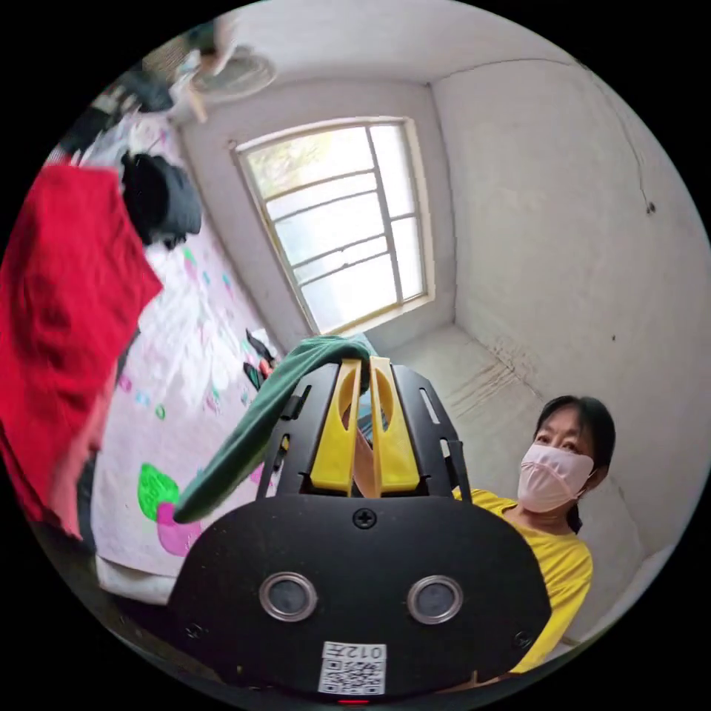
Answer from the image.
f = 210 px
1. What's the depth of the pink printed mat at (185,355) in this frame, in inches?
roughly 24.1 inches
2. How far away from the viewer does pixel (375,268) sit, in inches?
roughly 97.8 inches
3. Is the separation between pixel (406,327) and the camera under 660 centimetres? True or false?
true
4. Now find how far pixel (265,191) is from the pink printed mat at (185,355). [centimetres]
roughly 193.3 centimetres
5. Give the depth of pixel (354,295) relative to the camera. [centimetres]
roughly 261.7 centimetres
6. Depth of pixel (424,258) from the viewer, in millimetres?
roughly 2593 millimetres
